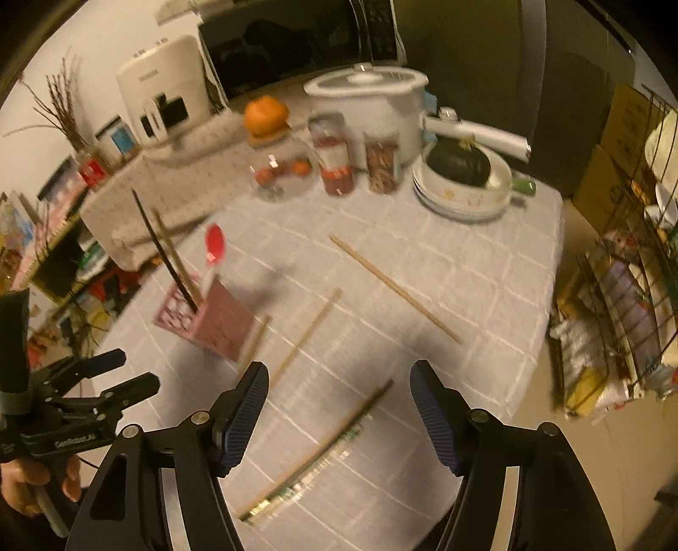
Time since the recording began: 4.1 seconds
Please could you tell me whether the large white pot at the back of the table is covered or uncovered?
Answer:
The large white pot is covered with a lid.
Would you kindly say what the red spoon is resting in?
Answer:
The red spoon is in the pink holder on the table.
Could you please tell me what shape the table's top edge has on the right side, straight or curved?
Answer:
The table's edge is gently curved on the right side.
Say the depth of the spot at pixel 361,477. Use m. Just the number.
Answer:
0.225
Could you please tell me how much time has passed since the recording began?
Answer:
4.1 seconds
Camera-to-spot at pixel 316,219 range (m)? Just the number.
Answer:
0.421
Between the spot at pixel 425,263 and the spot near 331,441, what's closest to the camera?
Answer:
spot near 331,441
